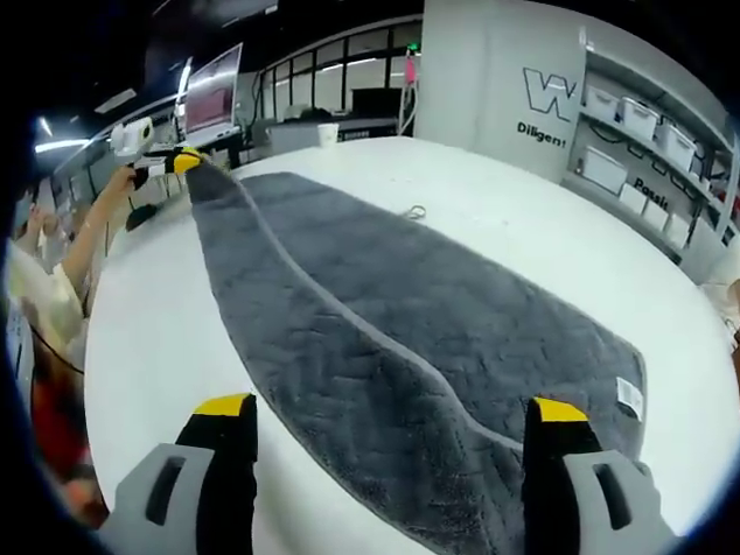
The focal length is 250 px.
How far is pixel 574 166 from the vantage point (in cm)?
137.6

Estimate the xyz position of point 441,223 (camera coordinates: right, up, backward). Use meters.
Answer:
(0.095, 0.073, -0.316)

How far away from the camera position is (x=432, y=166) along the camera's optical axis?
563mm

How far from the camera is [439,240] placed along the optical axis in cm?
27.3

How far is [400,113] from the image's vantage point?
2.262m

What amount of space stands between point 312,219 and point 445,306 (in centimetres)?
20.3

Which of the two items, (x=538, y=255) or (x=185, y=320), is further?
(x=538, y=255)

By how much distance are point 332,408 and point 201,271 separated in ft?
0.729

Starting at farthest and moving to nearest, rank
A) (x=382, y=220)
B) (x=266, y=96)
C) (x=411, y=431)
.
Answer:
(x=266, y=96) > (x=382, y=220) > (x=411, y=431)

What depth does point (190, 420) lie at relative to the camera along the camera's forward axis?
2.78 inches

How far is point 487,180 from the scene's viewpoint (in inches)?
20.04

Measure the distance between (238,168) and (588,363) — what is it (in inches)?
33.29

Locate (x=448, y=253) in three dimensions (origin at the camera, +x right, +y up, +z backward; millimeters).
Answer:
(84, 26, -254)

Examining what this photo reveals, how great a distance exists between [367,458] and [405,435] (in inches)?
0.99

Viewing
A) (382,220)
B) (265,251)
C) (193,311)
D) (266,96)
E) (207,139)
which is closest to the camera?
(193,311)

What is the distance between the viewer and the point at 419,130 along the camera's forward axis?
7.650 feet

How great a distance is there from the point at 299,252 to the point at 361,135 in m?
2.366

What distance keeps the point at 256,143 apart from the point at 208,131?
458.7 cm

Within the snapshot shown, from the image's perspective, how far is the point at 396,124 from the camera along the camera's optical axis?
92.46 inches

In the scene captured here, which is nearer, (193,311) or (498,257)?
(193,311)

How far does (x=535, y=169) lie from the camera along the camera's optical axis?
5.959 feet

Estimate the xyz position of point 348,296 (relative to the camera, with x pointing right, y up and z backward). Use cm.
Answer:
(-1.8, -1.6, -20.1)

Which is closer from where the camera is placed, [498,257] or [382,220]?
[498,257]
